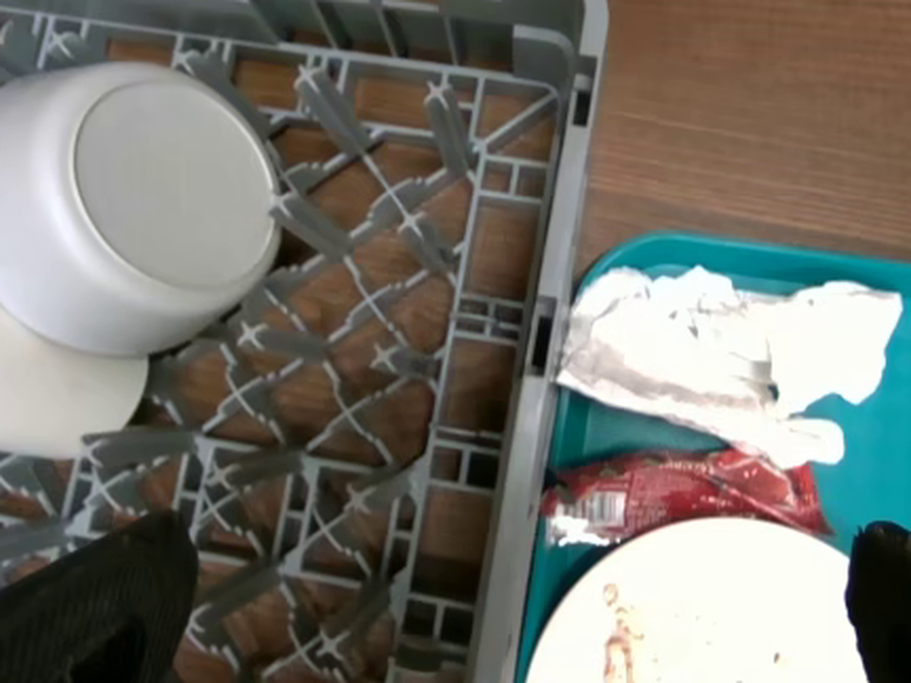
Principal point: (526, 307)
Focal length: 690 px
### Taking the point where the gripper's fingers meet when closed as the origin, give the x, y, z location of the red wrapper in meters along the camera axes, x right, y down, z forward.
(0.055, 0.052, 0.221)

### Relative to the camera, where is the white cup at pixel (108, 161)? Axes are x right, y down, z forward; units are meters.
(-0.145, -0.051, 0.237)

